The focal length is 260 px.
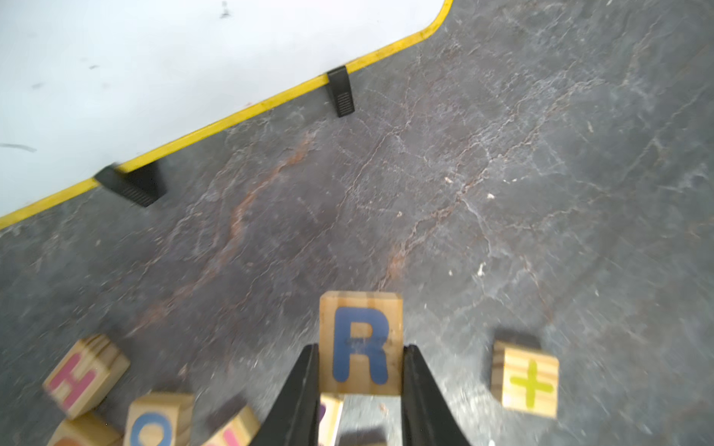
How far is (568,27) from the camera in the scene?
191 mm

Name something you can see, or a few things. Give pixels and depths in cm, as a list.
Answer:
- blue-R wooden cube (360, 342): 8.8 cm

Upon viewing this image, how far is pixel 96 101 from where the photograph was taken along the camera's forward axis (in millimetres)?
133

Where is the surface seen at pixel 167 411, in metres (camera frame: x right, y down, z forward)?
(-0.110, 0.103, 0.151)

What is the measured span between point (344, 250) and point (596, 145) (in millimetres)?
189

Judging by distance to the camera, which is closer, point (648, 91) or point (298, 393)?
point (298, 393)

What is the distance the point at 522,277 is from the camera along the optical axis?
16.6cm

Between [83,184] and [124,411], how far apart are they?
0.14m

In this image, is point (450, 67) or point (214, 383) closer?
point (214, 383)

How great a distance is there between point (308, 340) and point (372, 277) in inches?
2.20

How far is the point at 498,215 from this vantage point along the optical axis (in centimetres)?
17.3

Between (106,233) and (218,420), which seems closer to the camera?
(218,420)

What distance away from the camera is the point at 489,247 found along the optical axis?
17.0 centimetres

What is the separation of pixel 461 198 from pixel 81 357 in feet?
0.84

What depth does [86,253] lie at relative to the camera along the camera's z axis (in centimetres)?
18.1

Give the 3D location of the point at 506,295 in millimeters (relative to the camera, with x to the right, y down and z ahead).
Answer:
(97, 44, 165)

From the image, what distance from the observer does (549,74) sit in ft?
0.61

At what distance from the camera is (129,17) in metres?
0.12
